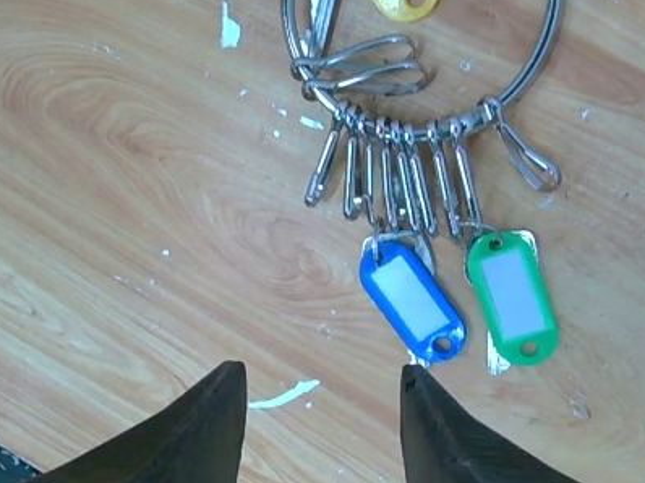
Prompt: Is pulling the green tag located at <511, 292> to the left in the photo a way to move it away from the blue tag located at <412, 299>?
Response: no

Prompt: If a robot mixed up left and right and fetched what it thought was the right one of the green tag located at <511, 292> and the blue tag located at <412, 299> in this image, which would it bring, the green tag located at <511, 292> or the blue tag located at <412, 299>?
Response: the blue tag

